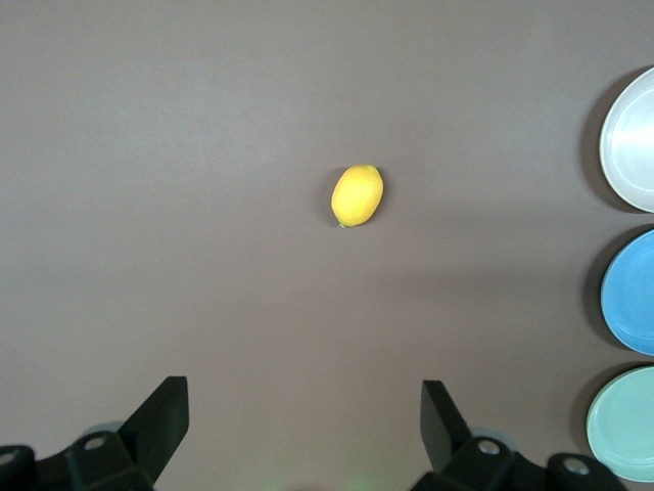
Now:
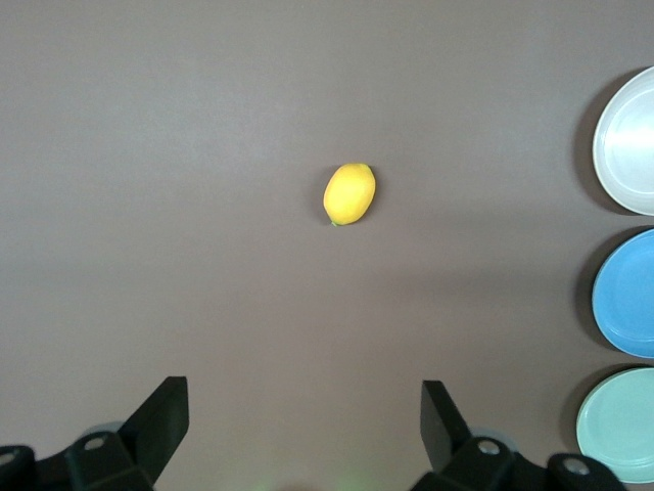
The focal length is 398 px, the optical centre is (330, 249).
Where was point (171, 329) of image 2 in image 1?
[180, 332]
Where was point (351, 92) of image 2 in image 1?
[357, 94]
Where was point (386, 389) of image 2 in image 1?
[395, 390]
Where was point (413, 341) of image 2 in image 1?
[421, 341]
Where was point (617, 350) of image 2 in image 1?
[627, 348]
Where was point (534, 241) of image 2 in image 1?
[542, 241]
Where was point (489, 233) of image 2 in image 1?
[497, 233]
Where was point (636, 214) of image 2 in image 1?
[643, 212]
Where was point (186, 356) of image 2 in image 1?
[195, 359]
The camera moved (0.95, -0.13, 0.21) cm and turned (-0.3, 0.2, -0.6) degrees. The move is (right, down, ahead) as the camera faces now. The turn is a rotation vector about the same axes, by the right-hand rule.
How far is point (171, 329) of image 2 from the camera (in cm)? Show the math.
In image 1: (180, 332)
Lens distortion: small
Without the rotation = (180, 332) rotated by (0.3, -0.2, 0.6) degrees = (178, 328)
Parallax in x = 178 − 171 = 7 px, too small to triangulate
Depth ≈ 63.1 cm
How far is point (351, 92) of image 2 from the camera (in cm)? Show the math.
In image 1: (357, 94)
Lens distortion: small
Without the rotation = (357, 94) rotated by (0.3, -0.2, 0.6) degrees = (357, 92)
Parallax in x = 357 − 351 = 6 px, too small to triangulate
Depth ≈ 54.6 cm
